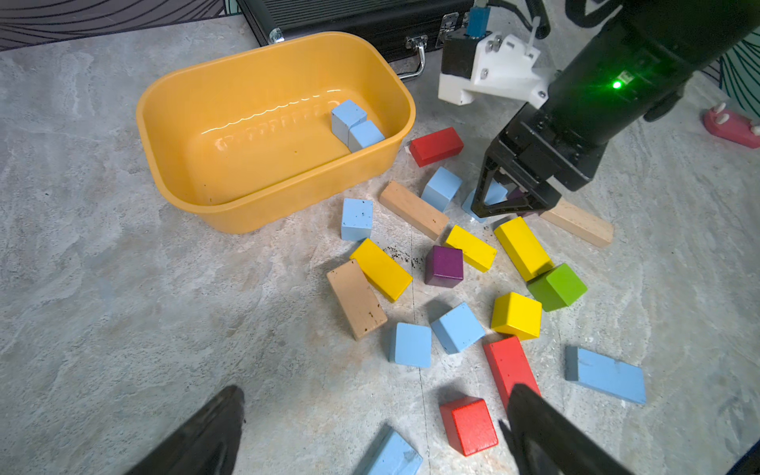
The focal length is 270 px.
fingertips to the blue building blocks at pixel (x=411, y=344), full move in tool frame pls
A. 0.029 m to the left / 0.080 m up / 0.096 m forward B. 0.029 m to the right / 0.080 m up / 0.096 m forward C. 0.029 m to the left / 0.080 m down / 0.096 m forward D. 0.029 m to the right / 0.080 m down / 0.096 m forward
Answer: D.
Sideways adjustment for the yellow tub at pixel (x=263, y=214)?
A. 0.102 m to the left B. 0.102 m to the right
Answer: A.
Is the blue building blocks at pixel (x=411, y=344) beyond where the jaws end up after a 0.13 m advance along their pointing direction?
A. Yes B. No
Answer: B.
